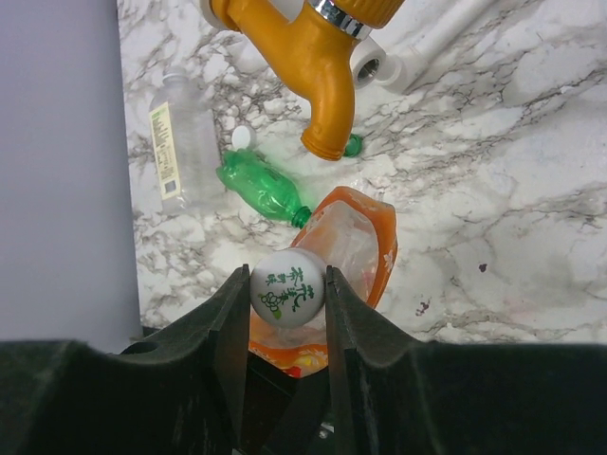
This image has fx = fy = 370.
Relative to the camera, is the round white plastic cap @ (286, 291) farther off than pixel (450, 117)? No.
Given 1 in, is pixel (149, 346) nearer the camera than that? No.
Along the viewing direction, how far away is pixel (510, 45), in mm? 367 mm.
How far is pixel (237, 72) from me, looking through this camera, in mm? 572 mm.
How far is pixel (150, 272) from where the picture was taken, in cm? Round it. 74 cm.
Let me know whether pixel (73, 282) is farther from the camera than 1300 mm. No.
